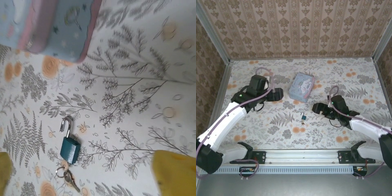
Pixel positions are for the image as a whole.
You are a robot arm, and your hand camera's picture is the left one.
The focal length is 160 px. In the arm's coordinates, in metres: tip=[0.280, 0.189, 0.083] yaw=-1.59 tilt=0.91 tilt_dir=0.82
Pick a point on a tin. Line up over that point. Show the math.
Tin: at (50, 28)
Going straight down, the gripper lands at: (136, 142)
Offset right in the image ≈ -0.048 m
Offset up in the image ≈ 0.106 m
Image right, in the arm's axes = (cos(yaw), sin(yaw)) = (cos(-1.59), sin(-1.59)) = (-0.019, -1.000)
Image up, in the arm's axes = (-sin(yaw), cos(yaw)) = (1.000, -0.019)
Move = offset right × image right + offset up × image up = -0.048 × (-0.019, -1.000) + 0.106 × (1.000, -0.019) = (0.107, 0.046) m
Target = tip + move = (0.280, 0.189) + (0.107, 0.046) = (0.387, 0.235) m
Length of the move = √(0.107² + 0.046²) = 0.116 m
Lined up before the move (within 0.02 m)? 0.116 ≥ 0.02, so no
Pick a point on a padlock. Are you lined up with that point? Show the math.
Padlock: at (70, 148)
Going straight down, the gripper lands at: (136, 142)
Offset right in the image ≈ -0.078 m
Offset up in the image ≈ -0.013 m
Image right, in the arm's axes = (cos(yaw), sin(yaw)) = (cos(-1.59), sin(-1.59)) = (-0.019, -1.000)
Image up, in the arm's axes = (-sin(yaw), cos(yaw)) = (1.000, -0.019)
Move = offset right × image right + offset up × image up = -0.078 × (-0.019, -1.000) + (-0.013) × (1.000, -0.019) = (-0.012, 0.078) m
Target = tip + move = (0.280, 0.189) + (-0.012, 0.078) = (0.268, 0.267) m
Length of the move = √((-0.012)² + 0.078²) = 0.079 m
Lined up (within 0.02 m)? 0.079 ≥ 0.02, so no
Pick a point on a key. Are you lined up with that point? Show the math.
Key: at (70, 179)
Going straight down, the gripper lands at: (136, 142)
Offset right in the image ≈ -0.089 m
Offset up in the image ≈ -0.055 m
Image right, in the arm's axes = (cos(yaw), sin(yaw)) = (cos(-1.59), sin(-1.59)) = (-0.019, -1.000)
Image up, in the arm's axes = (-sin(yaw), cos(yaw)) = (1.000, -0.019)
Move = offset right × image right + offset up × image up = -0.089 × (-0.019, -1.000) + (-0.055) × (1.000, -0.019) = (-0.053, 0.090) m
Target = tip + move = (0.280, 0.189) + (-0.053, 0.090) = (0.227, 0.279) m
Length of the move = √((-0.053)² + 0.090²) = 0.104 m
Lined up (within 0.02 m)? 0.104 ≥ 0.02, so no
